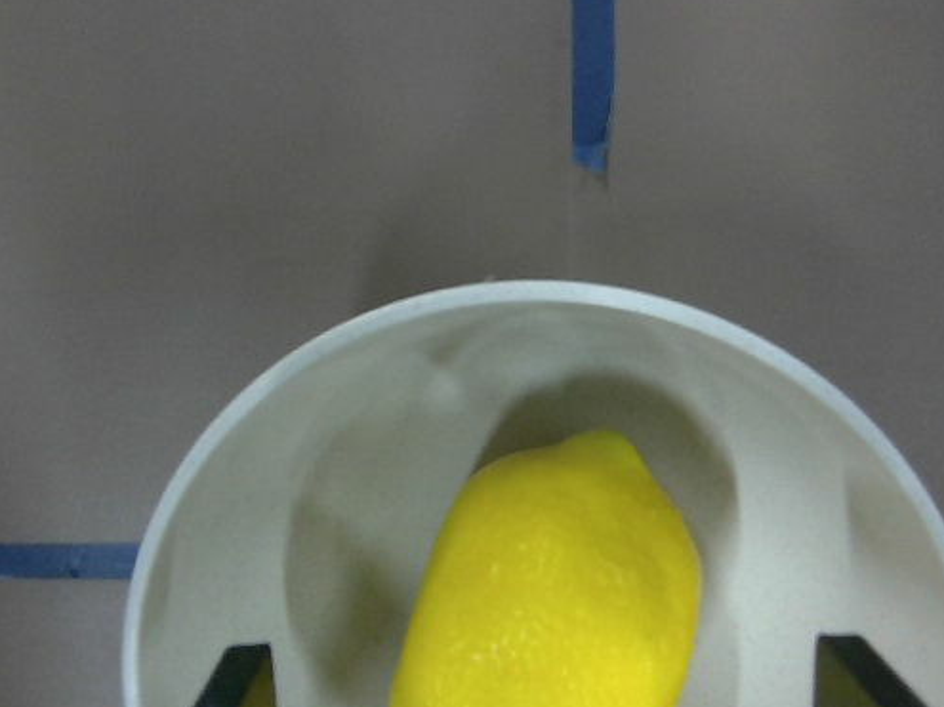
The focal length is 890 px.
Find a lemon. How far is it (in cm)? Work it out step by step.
Position in the image: (548, 652)
Edges: (424, 586), (688, 660)
Size in pixels = sqrt((688 - 424)**2 + (660 - 586)**2) = 274 px
Actual size ~ 5.4 cm
Distance = focal length * actual size / size in pixels = 890 * 5.4 / 274 = 17.5 cm
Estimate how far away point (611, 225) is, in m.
0.211
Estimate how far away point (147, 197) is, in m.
0.221
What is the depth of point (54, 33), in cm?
21.6
